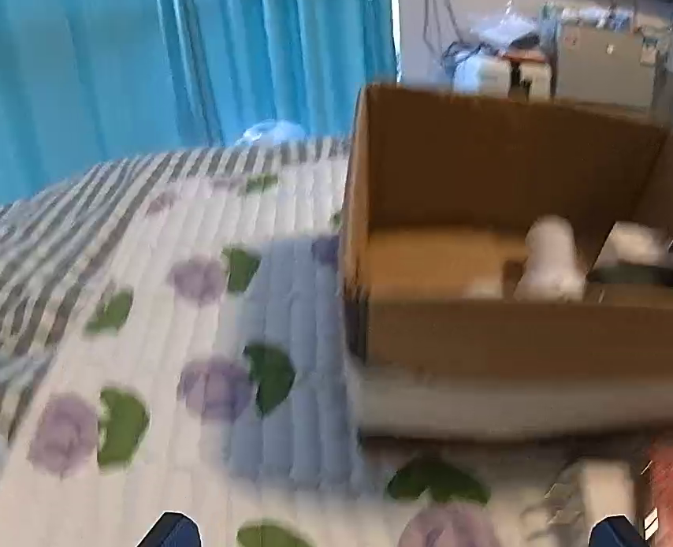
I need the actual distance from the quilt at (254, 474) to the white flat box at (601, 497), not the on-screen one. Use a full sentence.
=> Measured point to point, the quilt at (254, 474) and the white flat box at (601, 497) are 15.9 cm apart.
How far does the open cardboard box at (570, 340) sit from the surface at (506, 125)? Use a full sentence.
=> A straight line from the surface at (506, 125) to the open cardboard box at (570, 340) would be 18.6 cm long.
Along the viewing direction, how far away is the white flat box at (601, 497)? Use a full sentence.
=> The camera is separated from the white flat box at (601, 497) by 17.5 cm.
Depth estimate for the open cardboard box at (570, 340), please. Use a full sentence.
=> The distance between the lens and the open cardboard box at (570, 340) is 15.4 cm.
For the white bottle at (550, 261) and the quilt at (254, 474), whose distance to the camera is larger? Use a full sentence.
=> Given the white bottle at (550, 261) and the quilt at (254, 474), the farther one from the lens is the white bottle.
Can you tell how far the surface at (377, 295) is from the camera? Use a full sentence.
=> The camera sees the surface at (377, 295) at a depth of 14.7 cm.
